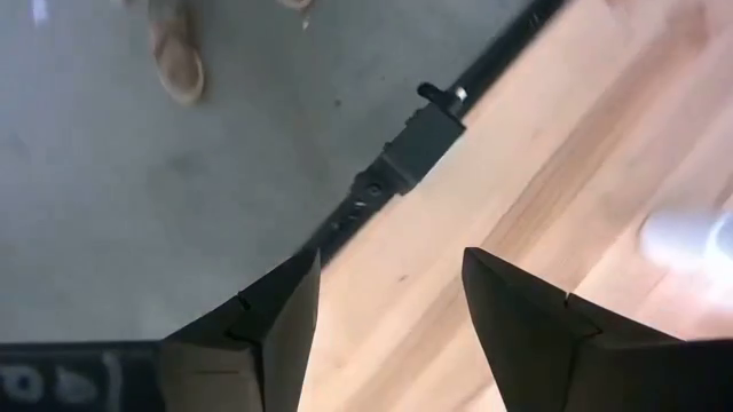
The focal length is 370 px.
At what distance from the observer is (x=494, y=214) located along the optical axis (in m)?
0.253

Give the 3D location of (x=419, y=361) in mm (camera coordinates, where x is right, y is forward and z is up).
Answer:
(37, 248, -105)

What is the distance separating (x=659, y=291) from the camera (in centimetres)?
26.5

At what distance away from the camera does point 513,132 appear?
10.03 inches

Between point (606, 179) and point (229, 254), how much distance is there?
57.8cm

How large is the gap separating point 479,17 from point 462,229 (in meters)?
0.145

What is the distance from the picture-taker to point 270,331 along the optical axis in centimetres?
6.6

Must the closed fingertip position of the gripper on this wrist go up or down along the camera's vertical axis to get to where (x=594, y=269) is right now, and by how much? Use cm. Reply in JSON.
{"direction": "down", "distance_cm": 2.7}

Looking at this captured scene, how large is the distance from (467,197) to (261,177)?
18.84 inches

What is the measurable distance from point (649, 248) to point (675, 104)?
0.348 feet

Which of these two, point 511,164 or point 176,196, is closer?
point 511,164

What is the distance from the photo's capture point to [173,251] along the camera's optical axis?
643 mm

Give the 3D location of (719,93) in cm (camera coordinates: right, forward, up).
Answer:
(26.0, 27.0, 8.1)

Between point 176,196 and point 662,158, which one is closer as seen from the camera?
point 662,158

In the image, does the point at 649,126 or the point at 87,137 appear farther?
the point at 87,137

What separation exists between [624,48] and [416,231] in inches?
7.86

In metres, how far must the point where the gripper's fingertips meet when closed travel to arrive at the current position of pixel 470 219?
0.155

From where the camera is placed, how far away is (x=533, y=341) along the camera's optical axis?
0.232 feet

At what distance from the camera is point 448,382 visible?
250 millimetres

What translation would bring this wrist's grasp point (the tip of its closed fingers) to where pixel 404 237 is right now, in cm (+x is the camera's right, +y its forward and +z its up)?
(1.6, 13.8, -0.3)

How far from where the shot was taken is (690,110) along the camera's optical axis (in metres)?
0.267

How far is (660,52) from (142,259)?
732 mm

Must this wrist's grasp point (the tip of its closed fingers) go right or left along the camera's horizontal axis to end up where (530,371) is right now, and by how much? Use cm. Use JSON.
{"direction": "right", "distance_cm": 2.2}

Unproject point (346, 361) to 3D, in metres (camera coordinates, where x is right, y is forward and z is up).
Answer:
(-0.012, 0.243, -0.102)

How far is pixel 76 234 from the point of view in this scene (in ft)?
2.064
